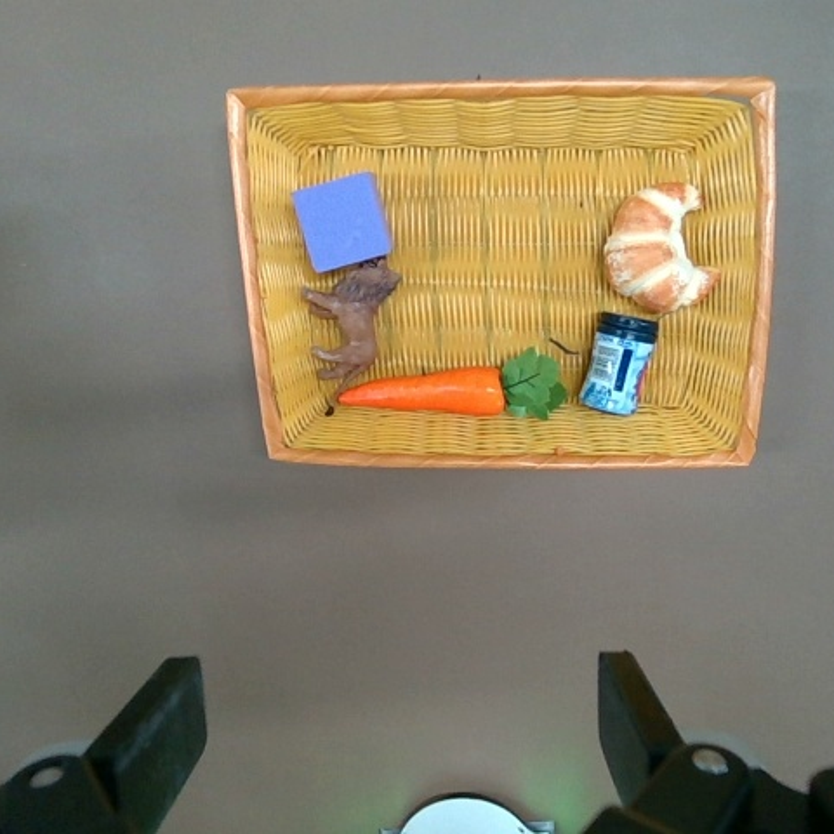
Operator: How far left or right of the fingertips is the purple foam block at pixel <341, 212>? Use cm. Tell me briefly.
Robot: Roughly 6.3cm to the left for the purple foam block at pixel <341, 212>.
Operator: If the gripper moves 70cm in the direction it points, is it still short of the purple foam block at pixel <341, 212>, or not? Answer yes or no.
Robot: No.
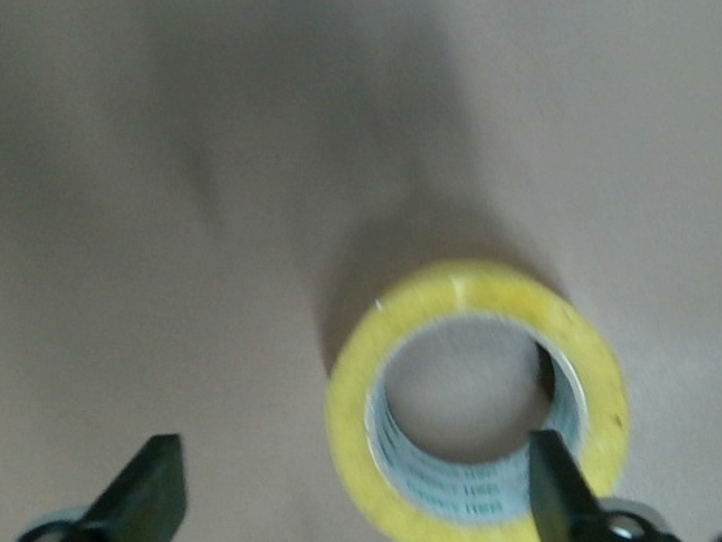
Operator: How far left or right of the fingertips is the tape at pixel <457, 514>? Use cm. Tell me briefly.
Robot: Roughly 3.5cm to the right for the tape at pixel <457, 514>.
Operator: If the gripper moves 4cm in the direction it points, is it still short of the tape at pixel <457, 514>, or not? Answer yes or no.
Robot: Yes.
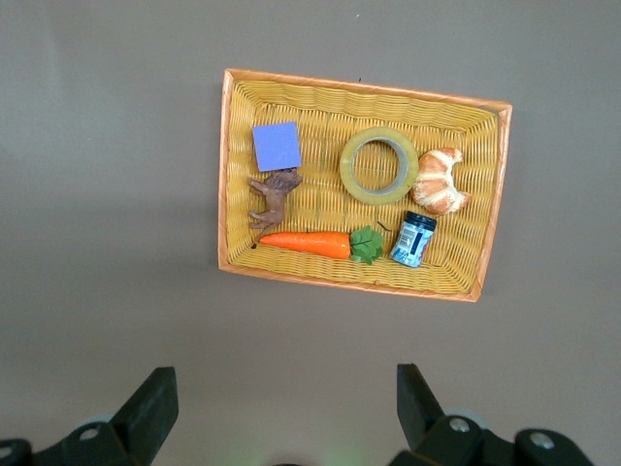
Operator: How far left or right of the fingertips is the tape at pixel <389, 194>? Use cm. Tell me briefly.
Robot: Roughly 12.5cm to the right for the tape at pixel <389, 194>.
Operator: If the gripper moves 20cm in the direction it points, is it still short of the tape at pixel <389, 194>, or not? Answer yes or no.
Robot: Yes.
